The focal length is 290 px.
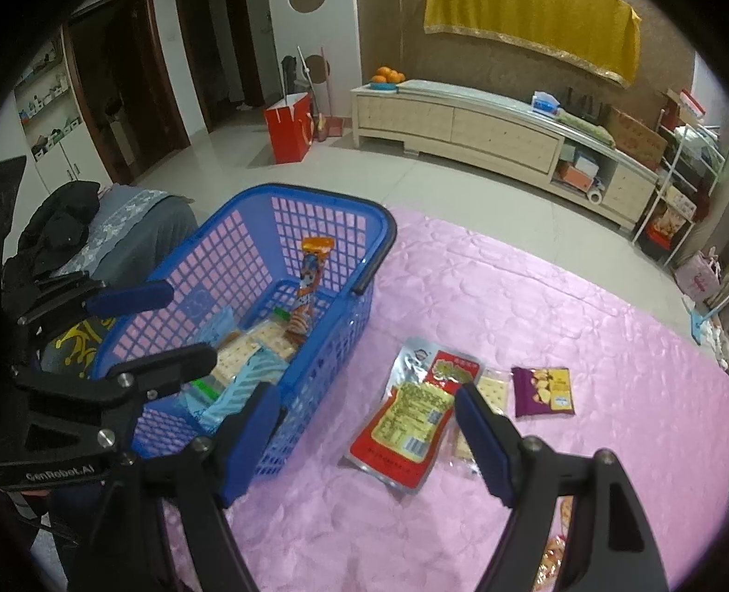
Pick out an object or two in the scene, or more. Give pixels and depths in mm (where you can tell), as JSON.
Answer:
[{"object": "cracker packet", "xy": [492, 391], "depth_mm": 236}, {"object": "red snack pouch", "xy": [411, 426], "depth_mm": 229}, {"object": "orange snack packet", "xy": [553, 559]}]

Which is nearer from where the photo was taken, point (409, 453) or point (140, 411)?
point (140, 411)

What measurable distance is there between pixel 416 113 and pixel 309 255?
133.0 centimetres

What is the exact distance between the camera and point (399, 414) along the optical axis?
9.33 inches

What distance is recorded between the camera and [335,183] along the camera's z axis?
50.32 inches

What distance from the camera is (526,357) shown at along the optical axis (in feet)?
0.88

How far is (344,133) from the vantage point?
1.69 meters

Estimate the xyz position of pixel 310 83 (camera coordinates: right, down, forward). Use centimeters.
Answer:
(-35.8, -143.1, 148.4)

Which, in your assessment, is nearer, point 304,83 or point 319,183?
point 319,183

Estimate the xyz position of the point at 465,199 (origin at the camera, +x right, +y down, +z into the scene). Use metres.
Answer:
(0.449, -0.434, 1.159)

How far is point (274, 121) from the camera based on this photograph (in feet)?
4.06

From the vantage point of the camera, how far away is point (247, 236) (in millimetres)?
285

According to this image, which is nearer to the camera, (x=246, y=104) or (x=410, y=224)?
(x=410, y=224)

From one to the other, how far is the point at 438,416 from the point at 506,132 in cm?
136.4

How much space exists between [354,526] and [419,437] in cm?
10.0

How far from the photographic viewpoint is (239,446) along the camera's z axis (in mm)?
70

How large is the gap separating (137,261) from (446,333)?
65.3 cm

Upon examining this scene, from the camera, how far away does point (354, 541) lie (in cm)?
17.2
